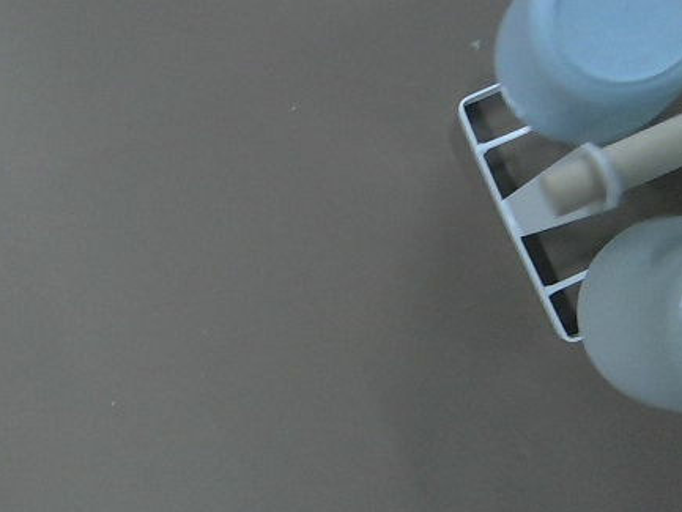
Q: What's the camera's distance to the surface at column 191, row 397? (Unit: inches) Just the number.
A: 15.5
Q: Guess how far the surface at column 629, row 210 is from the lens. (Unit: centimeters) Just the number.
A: 37.7
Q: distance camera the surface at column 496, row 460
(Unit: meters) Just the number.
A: 0.380
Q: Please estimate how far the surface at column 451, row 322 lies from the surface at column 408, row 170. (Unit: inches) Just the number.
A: 3.2
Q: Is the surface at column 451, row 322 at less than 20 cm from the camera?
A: nope
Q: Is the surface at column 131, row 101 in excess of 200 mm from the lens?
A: yep
